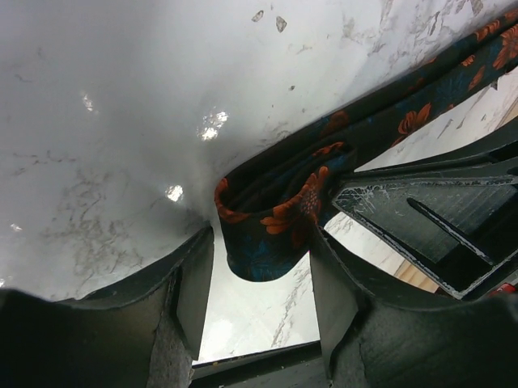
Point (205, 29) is 0.0 centimetres above the table.
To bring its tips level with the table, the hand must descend 1.7 centimetres.
